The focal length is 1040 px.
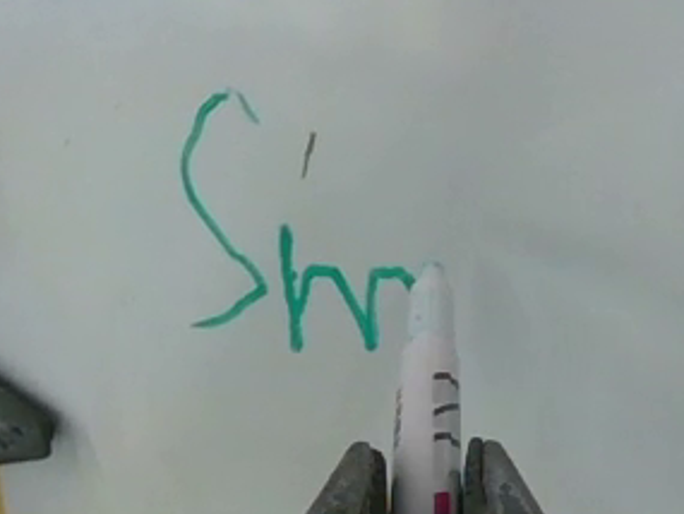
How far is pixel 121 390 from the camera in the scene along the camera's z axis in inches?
11.23

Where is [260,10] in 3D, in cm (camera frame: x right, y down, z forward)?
(-1.6, -5.1, 22.4)

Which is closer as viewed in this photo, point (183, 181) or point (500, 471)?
point (500, 471)

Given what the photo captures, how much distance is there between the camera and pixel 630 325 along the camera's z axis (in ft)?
0.699

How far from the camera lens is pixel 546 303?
0.220 metres

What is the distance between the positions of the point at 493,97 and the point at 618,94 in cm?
2.6

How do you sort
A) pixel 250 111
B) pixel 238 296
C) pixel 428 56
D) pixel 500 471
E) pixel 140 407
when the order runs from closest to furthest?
pixel 500 471 < pixel 428 56 < pixel 250 111 < pixel 238 296 < pixel 140 407

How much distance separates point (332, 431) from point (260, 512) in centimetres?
3.9

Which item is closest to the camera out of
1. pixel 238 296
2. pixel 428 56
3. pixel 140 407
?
pixel 428 56

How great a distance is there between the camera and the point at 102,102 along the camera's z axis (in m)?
0.248

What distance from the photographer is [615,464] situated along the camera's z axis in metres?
0.224

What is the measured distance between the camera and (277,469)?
0.900 feet

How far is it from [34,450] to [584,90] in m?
0.182

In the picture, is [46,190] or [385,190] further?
[46,190]

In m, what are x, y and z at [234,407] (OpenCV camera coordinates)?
(-0.027, 0.039, 0.271)

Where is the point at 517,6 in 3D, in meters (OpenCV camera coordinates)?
(0.034, -0.048, 0.202)

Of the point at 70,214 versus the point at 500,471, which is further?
the point at 70,214

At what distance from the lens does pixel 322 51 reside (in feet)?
0.728

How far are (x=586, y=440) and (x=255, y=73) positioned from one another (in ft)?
0.355

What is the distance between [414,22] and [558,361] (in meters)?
0.078

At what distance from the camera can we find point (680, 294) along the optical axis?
20.6 centimetres

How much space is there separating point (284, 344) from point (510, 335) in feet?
0.196

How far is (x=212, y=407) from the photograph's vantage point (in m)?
0.274
